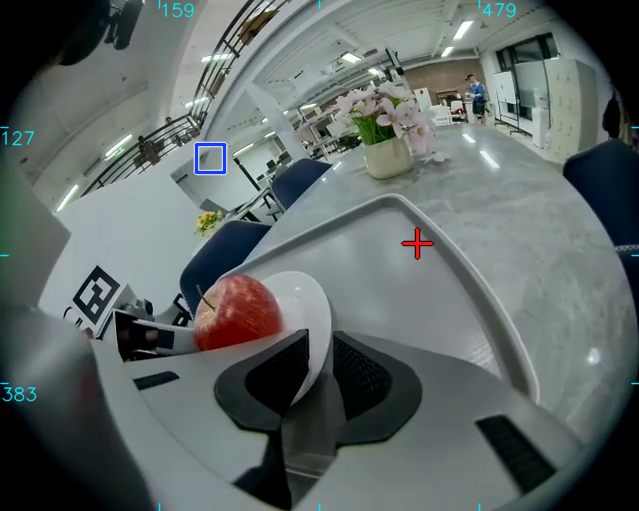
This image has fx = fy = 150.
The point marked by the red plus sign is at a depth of 0.141 m.
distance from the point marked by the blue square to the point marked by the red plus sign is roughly 5.592 m
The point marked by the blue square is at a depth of 3.407 m.
